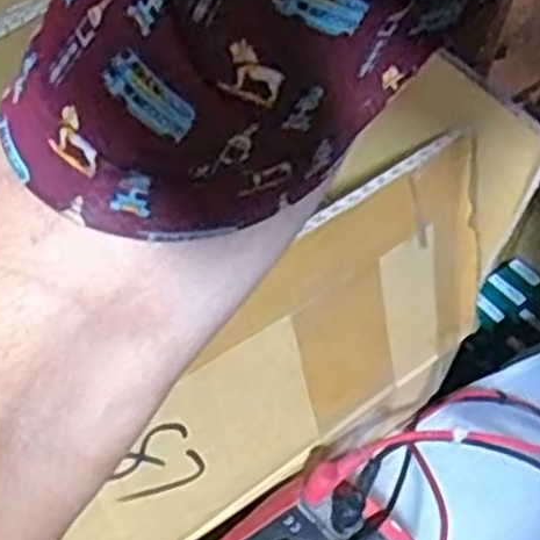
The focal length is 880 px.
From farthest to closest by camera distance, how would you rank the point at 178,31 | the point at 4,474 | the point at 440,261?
the point at 440,261, the point at 4,474, the point at 178,31

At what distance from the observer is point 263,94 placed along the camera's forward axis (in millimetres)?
213

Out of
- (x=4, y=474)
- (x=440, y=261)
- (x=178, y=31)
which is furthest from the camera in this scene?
(x=440, y=261)

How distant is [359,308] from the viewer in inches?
16.05

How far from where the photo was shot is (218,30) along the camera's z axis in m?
0.205

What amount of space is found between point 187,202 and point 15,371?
0.061 m

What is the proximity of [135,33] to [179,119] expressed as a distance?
0.071ft

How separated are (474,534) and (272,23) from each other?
0.338m

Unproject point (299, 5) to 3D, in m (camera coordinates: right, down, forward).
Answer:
(0.006, -0.059, 0.207)

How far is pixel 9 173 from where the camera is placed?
0.722 ft

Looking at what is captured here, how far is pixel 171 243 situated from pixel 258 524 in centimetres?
20.5

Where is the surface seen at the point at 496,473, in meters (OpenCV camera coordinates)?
(0.129, 0.116, 0.499)

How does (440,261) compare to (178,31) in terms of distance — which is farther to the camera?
(440,261)

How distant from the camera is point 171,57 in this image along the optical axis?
20.6cm

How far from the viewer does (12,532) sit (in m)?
0.232

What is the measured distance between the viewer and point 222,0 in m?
0.204

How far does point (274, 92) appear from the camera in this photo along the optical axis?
0.214 m

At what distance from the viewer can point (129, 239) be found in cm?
21.8

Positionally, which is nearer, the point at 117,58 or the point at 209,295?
the point at 117,58

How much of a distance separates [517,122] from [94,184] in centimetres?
24.1

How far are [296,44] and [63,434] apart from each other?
0.119 m

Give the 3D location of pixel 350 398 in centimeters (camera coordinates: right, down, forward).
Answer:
(3.9, 6.3, 43.1)
